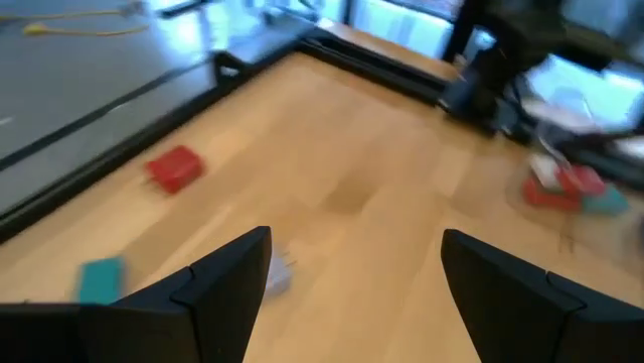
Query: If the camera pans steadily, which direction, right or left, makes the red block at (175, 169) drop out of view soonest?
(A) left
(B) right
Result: B
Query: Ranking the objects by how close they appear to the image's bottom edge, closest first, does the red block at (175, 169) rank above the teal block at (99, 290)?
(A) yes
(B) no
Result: B
